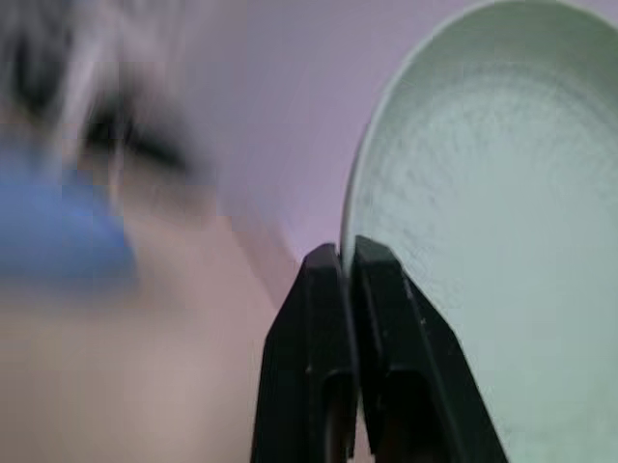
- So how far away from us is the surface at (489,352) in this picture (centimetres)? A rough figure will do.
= 12
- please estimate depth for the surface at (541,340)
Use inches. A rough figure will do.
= 5
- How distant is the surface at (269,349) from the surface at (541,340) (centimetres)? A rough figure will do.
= 11
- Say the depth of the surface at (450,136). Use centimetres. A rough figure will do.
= 12
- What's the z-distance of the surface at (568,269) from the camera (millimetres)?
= 138
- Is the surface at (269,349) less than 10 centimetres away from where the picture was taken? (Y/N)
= Y
